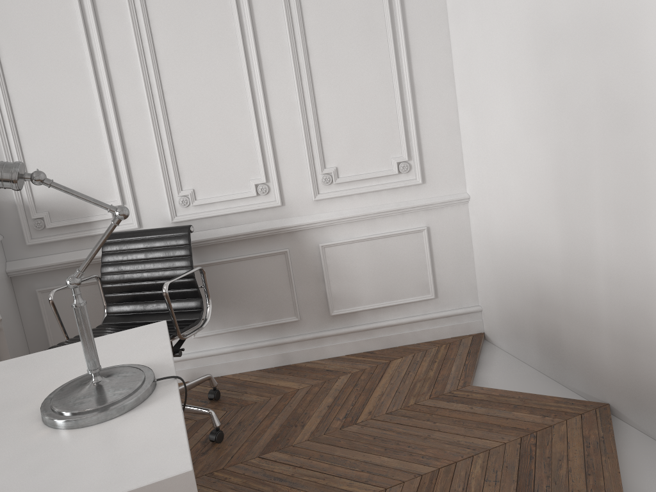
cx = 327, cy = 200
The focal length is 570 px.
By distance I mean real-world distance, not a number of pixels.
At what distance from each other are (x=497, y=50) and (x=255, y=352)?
199cm

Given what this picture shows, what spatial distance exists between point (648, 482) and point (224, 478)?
1540 millimetres

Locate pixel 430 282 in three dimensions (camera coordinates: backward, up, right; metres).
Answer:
(-3.12, -0.46, 0.56)

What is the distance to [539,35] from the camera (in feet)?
7.56

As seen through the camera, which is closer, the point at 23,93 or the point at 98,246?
the point at 98,246

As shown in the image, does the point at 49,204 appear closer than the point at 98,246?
No

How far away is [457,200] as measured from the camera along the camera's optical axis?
9.99ft

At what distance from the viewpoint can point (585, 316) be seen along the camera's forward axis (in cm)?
237

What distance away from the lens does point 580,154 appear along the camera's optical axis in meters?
2.22

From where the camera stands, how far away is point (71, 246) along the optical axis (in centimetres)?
298

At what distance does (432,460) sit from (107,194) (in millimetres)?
2011

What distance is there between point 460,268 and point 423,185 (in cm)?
52

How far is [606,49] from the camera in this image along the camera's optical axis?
2.01 metres

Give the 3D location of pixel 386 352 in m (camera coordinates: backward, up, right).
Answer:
(-3.11, -0.83, 0.32)

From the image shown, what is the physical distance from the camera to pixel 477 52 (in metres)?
2.72

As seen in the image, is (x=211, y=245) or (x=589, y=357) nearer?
(x=589, y=357)

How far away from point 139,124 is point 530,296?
2120 millimetres

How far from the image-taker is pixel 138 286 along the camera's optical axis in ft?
8.77

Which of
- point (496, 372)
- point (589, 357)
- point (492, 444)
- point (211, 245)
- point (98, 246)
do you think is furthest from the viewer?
point (211, 245)

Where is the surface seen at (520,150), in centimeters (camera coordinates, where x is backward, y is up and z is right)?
(-256, 23, 87)

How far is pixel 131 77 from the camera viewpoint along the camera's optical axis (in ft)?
9.38

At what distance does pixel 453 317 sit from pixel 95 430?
225 cm

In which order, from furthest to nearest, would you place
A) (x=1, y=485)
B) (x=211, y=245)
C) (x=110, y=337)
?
1. (x=211, y=245)
2. (x=110, y=337)
3. (x=1, y=485)
